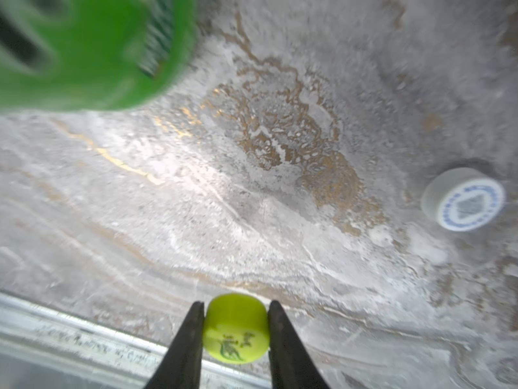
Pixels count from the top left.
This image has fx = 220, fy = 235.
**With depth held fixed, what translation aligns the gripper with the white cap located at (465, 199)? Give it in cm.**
Right 11.4cm and up 3.5cm.

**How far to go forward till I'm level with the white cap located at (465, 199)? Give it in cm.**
3.4cm.

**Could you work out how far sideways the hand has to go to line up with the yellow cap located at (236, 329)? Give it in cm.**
Left 0.1cm.

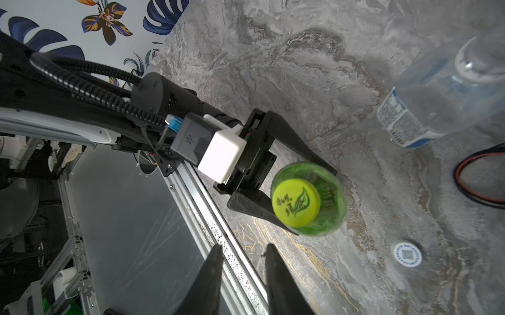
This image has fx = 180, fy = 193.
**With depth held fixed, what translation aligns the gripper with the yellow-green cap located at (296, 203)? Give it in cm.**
Right 3.2cm and up 1.2cm.

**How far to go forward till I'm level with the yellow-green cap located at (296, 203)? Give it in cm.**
2.5cm.

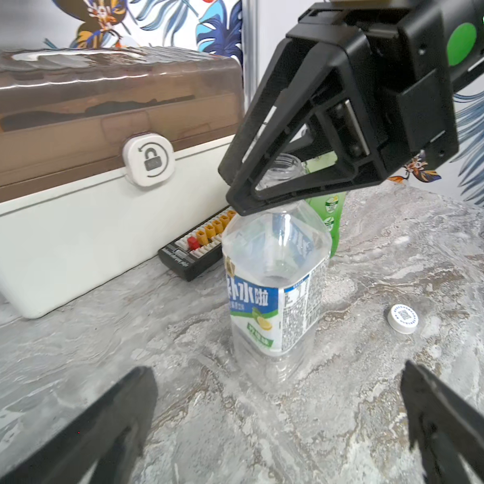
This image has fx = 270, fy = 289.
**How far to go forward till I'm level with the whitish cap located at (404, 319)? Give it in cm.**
16.8cm.

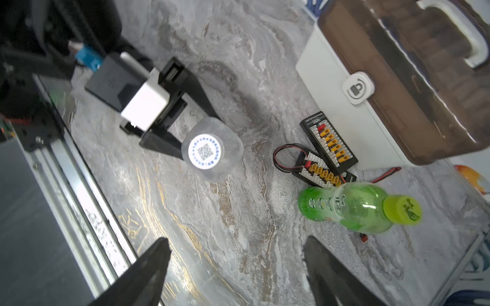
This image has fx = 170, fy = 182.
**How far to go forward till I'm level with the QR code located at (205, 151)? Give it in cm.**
7.2cm.

